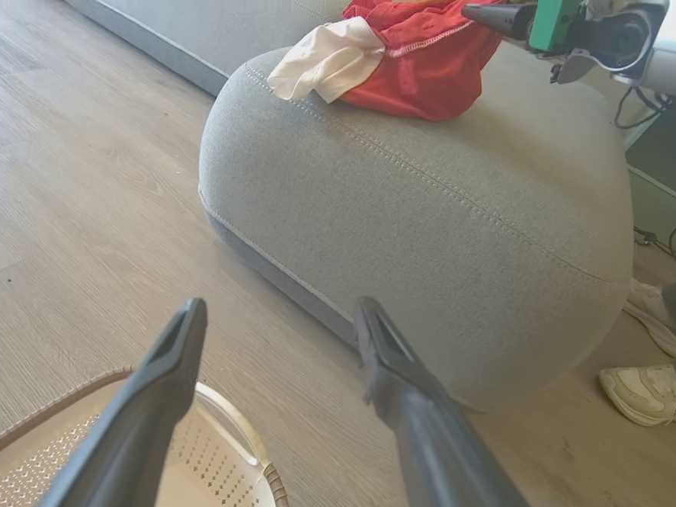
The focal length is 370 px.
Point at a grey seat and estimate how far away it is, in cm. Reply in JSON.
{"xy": [416, 213], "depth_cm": 41.3}
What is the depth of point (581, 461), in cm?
61.5
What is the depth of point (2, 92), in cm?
86.8
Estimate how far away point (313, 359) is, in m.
0.61
